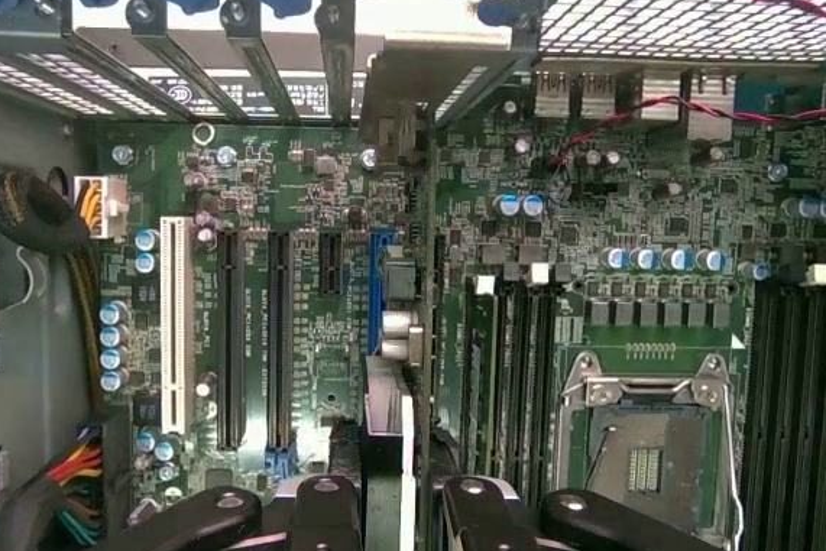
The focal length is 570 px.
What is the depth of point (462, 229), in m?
0.235
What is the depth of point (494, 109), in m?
0.230
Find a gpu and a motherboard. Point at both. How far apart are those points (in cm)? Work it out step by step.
Gpu: at (388, 418), depth: about 13.4 cm
Motherboard: at (336, 261), depth: about 22.8 cm
Gap in the image plane: about 4.1 cm
Depth gap = 22.8 - 13.4 = 9.4 cm
Distance = sqrt(gap in the image plane^2 + depth gap^2) = sqrt(4.1^2 + 9.4^2) = 10.3 cm
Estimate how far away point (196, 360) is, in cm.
23.5
